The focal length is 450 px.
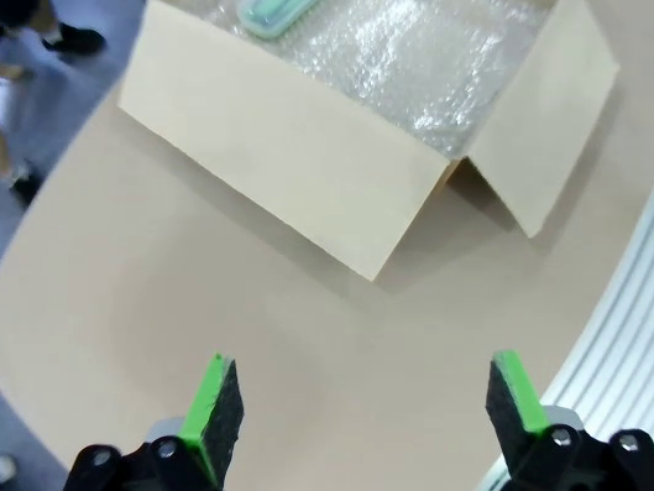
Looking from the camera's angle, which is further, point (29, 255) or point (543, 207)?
point (29, 255)

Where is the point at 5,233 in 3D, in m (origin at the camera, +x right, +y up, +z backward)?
(-1.286, 0.046, -1.468)

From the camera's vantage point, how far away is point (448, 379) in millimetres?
412

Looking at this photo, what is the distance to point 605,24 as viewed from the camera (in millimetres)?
450

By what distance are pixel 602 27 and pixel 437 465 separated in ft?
1.83

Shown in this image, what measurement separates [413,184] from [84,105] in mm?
1615

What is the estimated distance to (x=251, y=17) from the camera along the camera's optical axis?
448mm

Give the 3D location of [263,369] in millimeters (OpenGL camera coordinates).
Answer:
(-62, -121, -426)

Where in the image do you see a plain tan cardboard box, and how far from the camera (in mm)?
(260, 149), 399 mm

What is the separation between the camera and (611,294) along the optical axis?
543mm

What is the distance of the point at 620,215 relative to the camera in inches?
16.50

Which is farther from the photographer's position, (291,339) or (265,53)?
(291,339)

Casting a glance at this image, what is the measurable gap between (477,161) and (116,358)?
16.03 inches

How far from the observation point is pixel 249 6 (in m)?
0.45

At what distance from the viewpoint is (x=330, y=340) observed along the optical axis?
42.6cm

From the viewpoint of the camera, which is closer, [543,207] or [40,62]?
[543,207]

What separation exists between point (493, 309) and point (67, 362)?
468 mm

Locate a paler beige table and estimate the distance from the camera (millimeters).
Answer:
[186, 311], 440 millimeters

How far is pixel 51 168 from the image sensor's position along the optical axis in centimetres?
148.2
